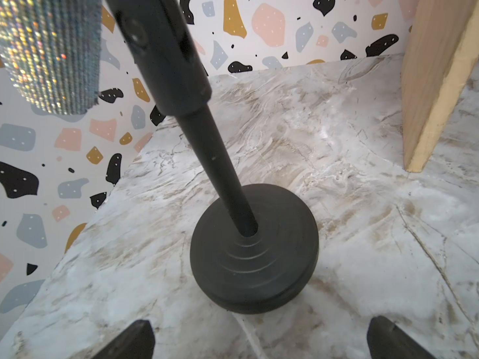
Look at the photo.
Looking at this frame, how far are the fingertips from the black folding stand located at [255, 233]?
8.9 centimetres
